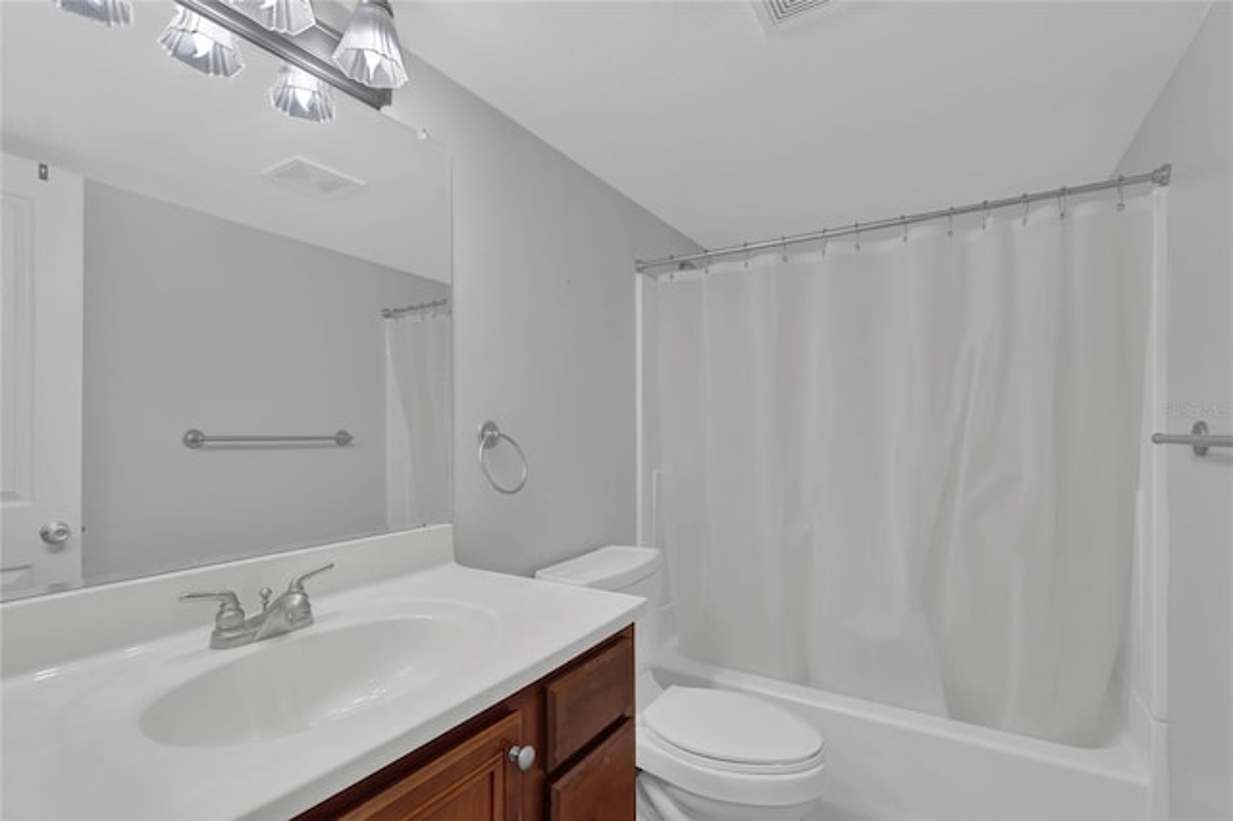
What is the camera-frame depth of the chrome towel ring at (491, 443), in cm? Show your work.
Edge pixels: (485, 420), (517, 494)
Actual span parallel to the image plane ≈ 22.5 cm
Span in pixels = √((517 - 485)² + (494 - 420)²) = 81 px
Focal length ≈ 560 px
Distance from the camera = focal length · actual span / span in pixels = 560 · 22.5 / 81 = 155.6 cm
